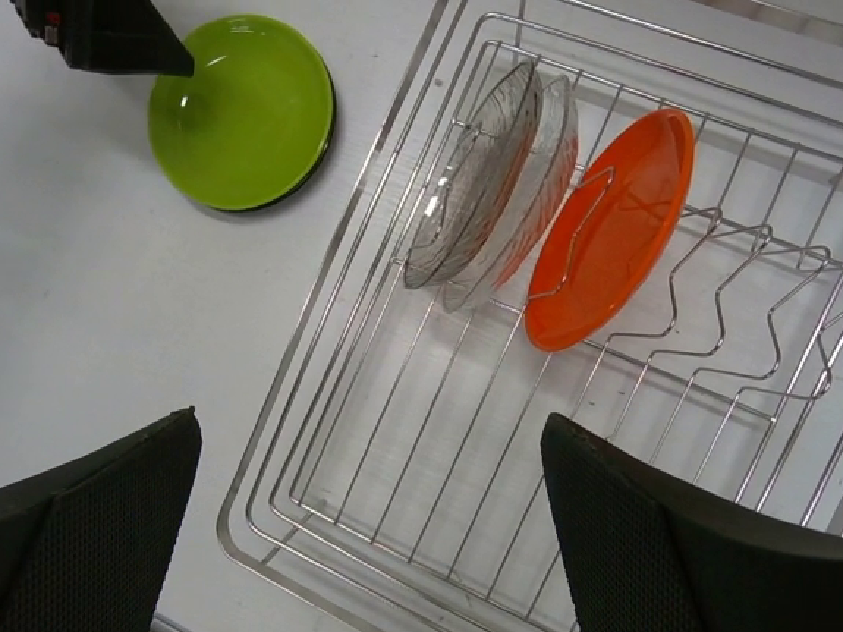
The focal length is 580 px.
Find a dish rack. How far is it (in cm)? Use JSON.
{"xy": [387, 494], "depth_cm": 44.0}
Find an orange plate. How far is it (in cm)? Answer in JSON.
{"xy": [622, 238], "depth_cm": 31.6}
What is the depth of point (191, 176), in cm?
45.7
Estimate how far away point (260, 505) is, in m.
0.46
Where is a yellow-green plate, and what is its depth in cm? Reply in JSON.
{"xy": [241, 131], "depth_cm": 45.8}
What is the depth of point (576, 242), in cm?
36.9
